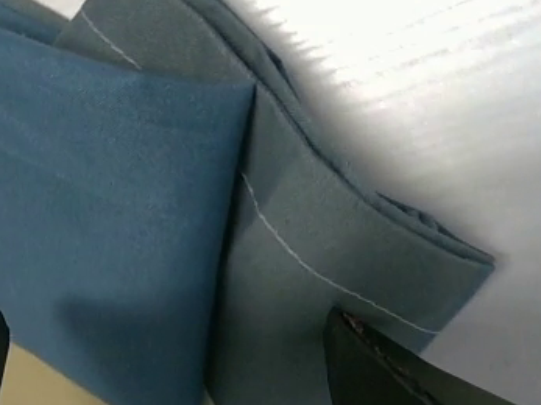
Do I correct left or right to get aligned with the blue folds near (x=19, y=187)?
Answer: Left.
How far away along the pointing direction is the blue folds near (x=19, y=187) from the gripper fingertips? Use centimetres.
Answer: 3.5 centimetres.
